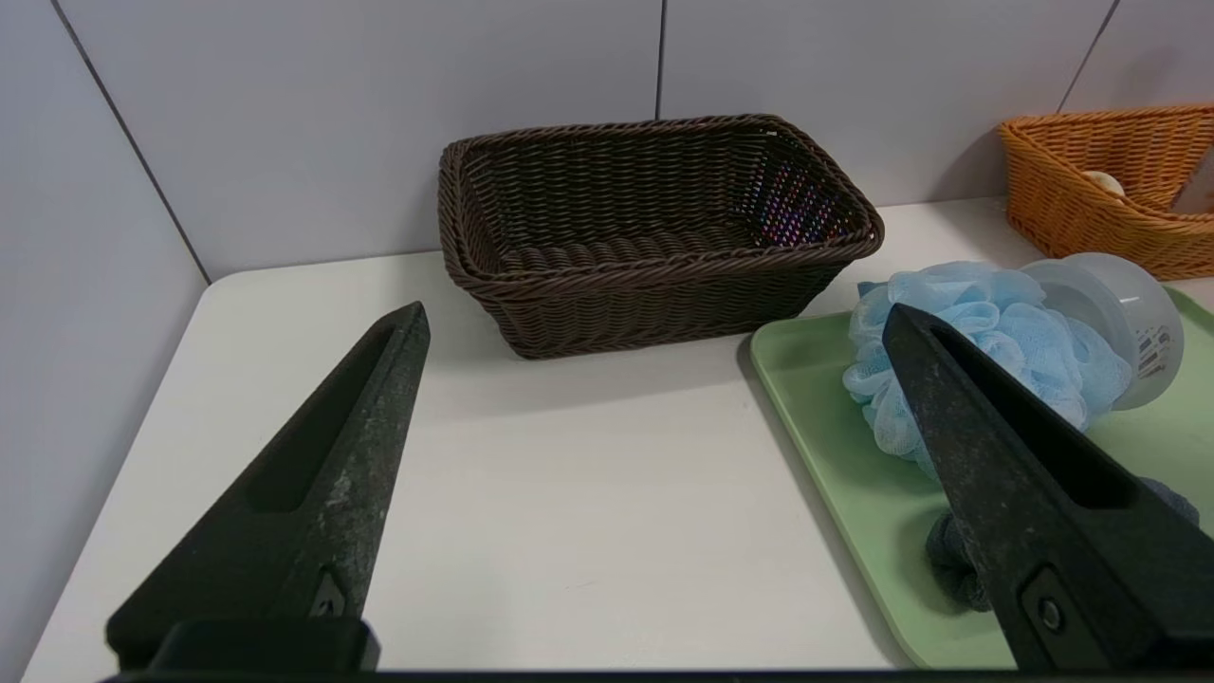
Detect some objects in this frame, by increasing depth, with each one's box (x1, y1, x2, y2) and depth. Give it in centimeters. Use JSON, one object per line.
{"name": "dark gray cloth", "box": [926, 477, 1200, 612], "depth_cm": 32.0}
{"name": "translucent plastic container", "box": [1021, 252, 1184, 410], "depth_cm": 35.1}
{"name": "green tray", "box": [750, 289, 1214, 669], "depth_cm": 35.9}
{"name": "dark brown wicker basket", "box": [439, 115, 883, 359], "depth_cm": 55.7}
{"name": "orange wicker basket", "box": [999, 104, 1214, 280], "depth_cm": 59.7}

